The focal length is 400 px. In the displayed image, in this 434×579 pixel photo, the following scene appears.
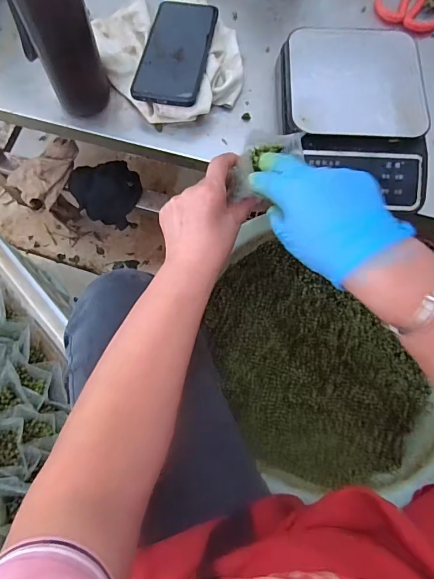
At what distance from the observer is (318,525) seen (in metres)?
0.42

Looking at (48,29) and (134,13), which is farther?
(134,13)

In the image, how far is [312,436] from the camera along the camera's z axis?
0.55 meters

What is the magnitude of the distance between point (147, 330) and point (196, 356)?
10.1cm

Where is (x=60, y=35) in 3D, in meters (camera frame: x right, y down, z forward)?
(-0.154, -0.251, 0.365)

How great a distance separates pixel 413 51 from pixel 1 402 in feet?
2.24

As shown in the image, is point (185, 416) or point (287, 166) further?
point (185, 416)

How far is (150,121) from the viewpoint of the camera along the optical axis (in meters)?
0.47

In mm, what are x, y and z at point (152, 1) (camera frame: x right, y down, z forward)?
(-85, -382, 495)

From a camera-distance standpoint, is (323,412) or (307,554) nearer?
(307,554)

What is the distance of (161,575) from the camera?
1.162ft

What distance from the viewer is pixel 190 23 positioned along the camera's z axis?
1.584ft

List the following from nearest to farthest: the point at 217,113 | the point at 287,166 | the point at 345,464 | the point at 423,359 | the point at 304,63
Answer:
the point at 423,359
the point at 287,166
the point at 304,63
the point at 217,113
the point at 345,464

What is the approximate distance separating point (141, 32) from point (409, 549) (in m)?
0.63

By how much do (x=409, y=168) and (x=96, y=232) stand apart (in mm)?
668

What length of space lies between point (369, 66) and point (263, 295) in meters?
0.31

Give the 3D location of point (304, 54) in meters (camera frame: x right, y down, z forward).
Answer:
(0.098, -0.263, 0.435)

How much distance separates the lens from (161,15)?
1.586 ft

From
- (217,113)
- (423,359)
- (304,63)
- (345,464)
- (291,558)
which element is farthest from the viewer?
(345,464)

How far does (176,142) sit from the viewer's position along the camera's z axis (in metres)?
0.47

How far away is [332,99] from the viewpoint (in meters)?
0.43

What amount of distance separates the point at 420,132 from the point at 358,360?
301 mm

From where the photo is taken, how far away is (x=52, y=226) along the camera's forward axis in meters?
0.89
